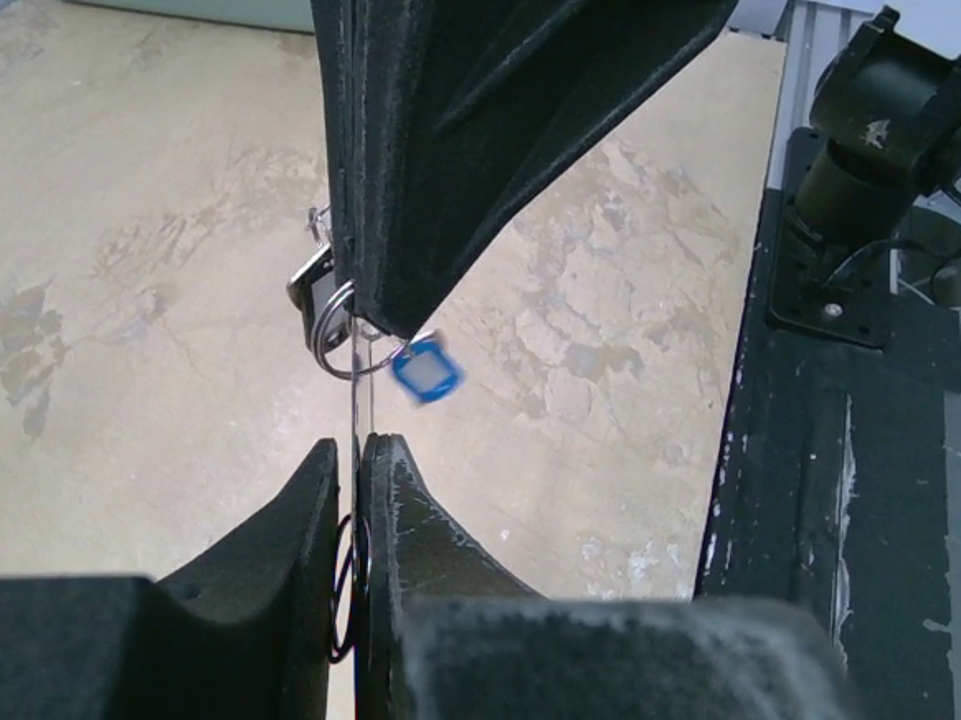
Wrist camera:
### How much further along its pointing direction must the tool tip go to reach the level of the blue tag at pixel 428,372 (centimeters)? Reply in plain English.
The blue tag at pixel 428,372: 18.2cm.

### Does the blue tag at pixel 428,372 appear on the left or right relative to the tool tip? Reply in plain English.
Right, no doubt.

